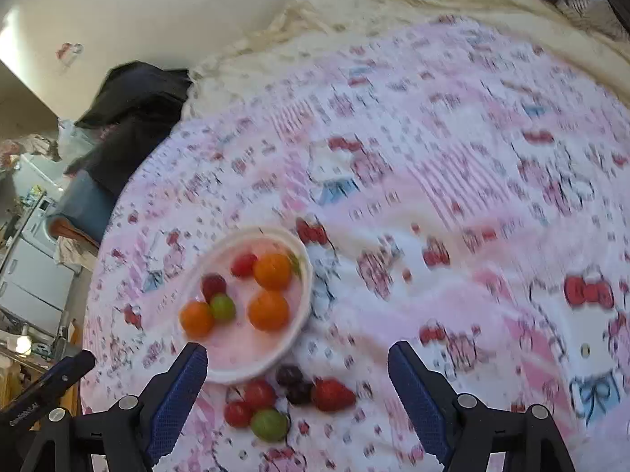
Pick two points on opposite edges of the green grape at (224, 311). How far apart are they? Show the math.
Real span: about 3.6 cm
Edge pixels: (216, 294), (230, 322)
Apparent span = sqrt((230 - 216)^2 + (322 - 294)^2) = 31 px
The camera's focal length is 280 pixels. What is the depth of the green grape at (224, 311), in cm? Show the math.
Depth = focal length * real span / apparent span = 280 * 3.6 / 31 = 32.5 cm
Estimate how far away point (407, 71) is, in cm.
40.3
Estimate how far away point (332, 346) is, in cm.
24.5
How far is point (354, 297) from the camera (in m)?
0.27
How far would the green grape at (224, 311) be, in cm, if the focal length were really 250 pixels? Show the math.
Depth = focal length * real span / apparent span = 250 * 3.6 / 31 = 29.0 cm
